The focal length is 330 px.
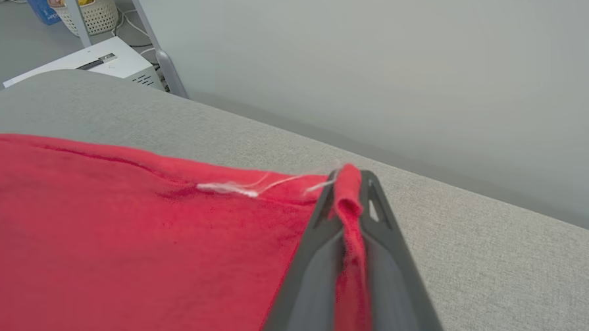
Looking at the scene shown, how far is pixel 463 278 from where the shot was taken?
28.9cm

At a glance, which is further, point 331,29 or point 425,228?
point 331,29

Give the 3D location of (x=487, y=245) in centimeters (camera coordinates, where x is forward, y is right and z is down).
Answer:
(31.1, 19.6, 8.2)

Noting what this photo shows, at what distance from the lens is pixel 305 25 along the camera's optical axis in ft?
1.725

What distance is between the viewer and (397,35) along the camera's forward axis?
0.440 meters

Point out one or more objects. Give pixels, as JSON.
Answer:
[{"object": "basket", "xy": [88, 10]}, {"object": "garment", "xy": [117, 229]}]

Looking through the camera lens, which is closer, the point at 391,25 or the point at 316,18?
the point at 391,25

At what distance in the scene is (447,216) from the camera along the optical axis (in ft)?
1.111

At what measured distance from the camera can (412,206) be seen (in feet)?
1.149

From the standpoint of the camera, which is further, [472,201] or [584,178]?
[584,178]

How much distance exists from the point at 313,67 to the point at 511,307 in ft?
1.521

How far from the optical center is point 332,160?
0.406m

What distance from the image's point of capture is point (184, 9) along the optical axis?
2.229 ft

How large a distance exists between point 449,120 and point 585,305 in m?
0.302

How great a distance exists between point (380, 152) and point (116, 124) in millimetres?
445

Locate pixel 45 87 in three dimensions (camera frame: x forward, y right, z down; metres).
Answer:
(0.576, -0.409, -0.130)

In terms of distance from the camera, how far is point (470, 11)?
0.360 m

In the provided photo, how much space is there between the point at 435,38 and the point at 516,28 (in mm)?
98
